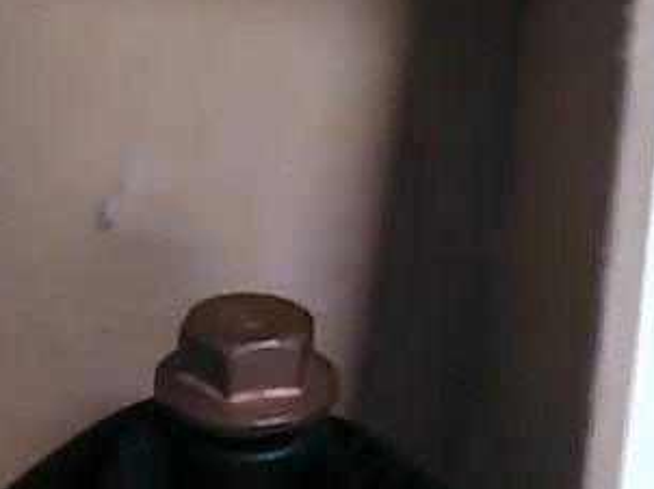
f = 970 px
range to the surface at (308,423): 5 inches
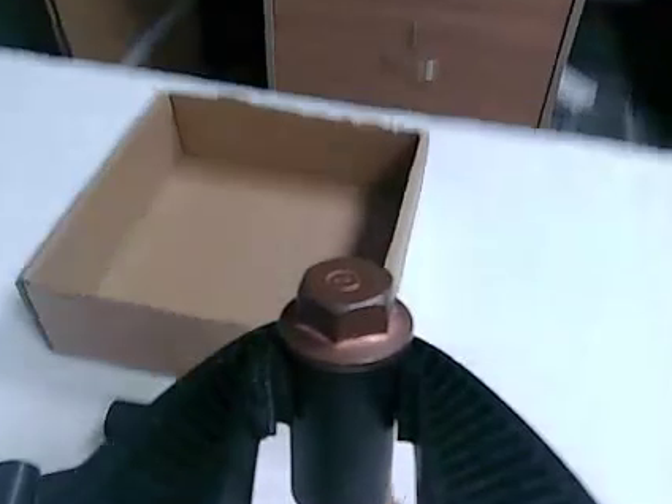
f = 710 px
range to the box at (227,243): 16 inches
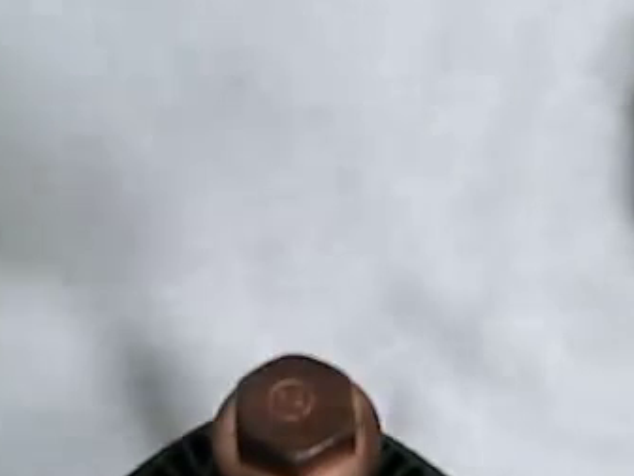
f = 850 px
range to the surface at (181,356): 6 inches
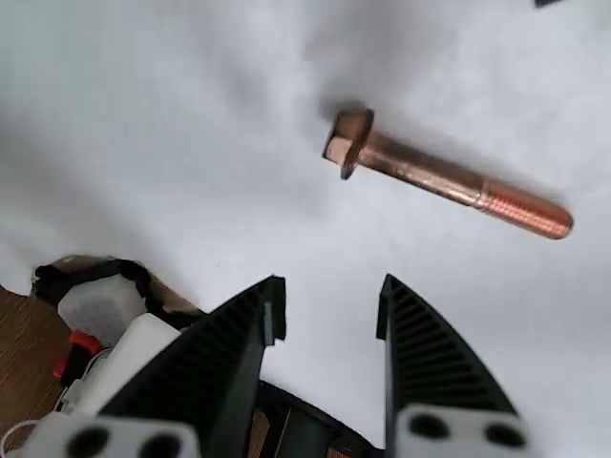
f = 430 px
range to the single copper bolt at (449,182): 5 inches
